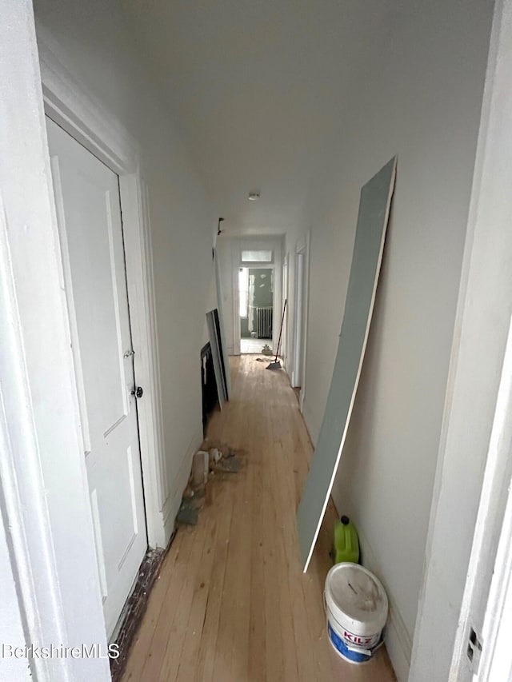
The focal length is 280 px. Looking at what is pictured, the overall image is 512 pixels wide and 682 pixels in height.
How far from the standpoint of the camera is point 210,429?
3.13 metres

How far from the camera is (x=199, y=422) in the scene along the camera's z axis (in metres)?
2.75

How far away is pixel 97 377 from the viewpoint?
3.70 ft

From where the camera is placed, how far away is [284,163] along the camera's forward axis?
2.53 m

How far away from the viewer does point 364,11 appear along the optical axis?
115 centimetres

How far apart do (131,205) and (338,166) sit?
1.56m

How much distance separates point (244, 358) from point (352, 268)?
4.81 m

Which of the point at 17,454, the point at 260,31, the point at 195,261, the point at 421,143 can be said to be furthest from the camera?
the point at 195,261

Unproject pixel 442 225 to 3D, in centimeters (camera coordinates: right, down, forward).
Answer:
(62, -39, 94)

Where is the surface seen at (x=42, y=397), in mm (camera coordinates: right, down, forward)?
(-341, 91, 446)

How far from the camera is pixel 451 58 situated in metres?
0.88

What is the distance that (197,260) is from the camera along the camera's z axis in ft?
8.67

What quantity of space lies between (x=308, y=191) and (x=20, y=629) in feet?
11.8

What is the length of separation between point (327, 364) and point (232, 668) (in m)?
1.77

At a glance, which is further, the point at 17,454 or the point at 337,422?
the point at 337,422

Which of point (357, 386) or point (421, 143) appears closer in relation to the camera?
point (421, 143)

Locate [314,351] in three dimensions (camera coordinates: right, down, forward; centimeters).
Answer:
(61, 11, 292)

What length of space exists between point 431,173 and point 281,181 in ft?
7.46

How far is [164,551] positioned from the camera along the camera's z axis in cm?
164

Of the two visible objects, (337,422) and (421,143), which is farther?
(337,422)

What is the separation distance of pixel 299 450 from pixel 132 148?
8.57ft

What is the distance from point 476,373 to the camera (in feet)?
1.49

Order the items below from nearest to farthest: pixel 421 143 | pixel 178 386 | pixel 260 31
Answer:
pixel 421 143 < pixel 260 31 < pixel 178 386
